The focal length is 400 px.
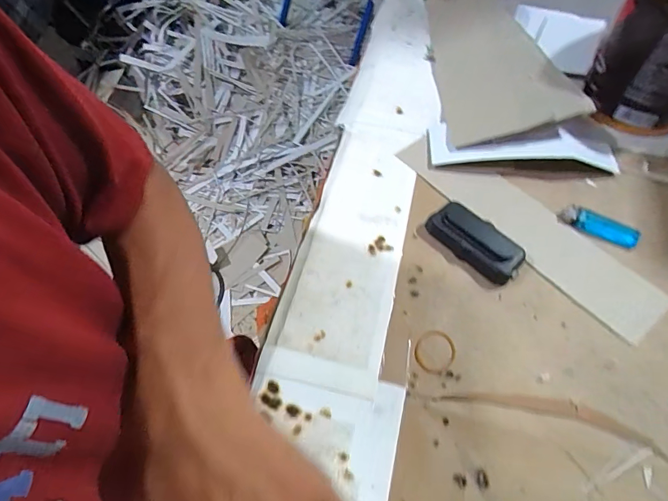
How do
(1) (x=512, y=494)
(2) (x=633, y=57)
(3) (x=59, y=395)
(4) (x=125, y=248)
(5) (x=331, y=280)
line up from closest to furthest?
(3) (x=59, y=395) < (4) (x=125, y=248) < (1) (x=512, y=494) < (5) (x=331, y=280) < (2) (x=633, y=57)

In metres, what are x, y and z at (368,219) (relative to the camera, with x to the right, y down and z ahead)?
(0.040, -0.036, 0.472)

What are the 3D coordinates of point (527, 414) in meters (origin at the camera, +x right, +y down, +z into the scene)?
(0.173, 0.146, 0.361)

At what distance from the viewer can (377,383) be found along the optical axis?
374 millimetres

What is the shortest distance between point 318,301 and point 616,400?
290mm

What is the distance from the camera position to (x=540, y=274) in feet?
1.447

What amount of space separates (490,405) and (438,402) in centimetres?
4.6

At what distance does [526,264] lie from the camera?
1.455 ft

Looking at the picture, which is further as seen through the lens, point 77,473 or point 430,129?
point 430,129

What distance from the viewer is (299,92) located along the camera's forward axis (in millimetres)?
1492

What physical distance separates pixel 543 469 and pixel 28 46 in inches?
18.26

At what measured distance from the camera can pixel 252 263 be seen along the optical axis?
4.142ft

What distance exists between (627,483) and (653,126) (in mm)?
456

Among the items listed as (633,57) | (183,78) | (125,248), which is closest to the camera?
(125,248)

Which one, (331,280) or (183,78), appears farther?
(183,78)

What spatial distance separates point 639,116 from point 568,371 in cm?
37.7

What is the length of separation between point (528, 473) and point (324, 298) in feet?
0.768

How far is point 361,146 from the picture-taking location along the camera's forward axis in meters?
0.542

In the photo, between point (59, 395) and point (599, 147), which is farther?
point (599, 147)

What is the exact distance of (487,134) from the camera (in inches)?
20.27

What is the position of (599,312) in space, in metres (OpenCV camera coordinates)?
(0.275, 0.064, 0.419)

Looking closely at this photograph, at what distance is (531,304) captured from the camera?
0.422m

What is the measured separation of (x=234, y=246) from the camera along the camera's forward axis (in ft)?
4.242
